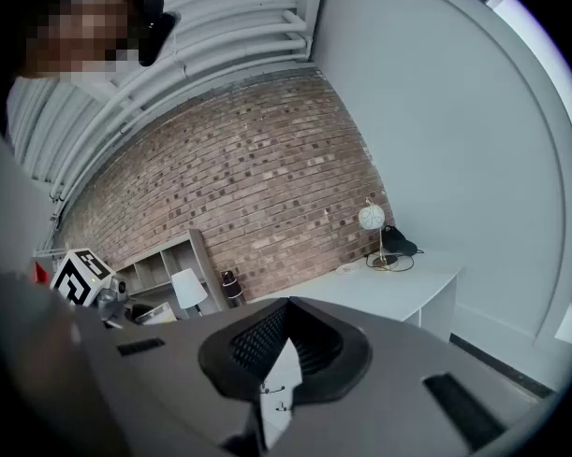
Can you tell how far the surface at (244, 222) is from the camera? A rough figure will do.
0.91 m
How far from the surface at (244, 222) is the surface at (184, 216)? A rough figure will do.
0.45 m
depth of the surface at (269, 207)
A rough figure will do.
0.92 m
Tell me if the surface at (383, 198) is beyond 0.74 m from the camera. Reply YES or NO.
YES
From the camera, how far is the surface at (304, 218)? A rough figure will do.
0.93 m
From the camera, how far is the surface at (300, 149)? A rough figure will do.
0.93 m
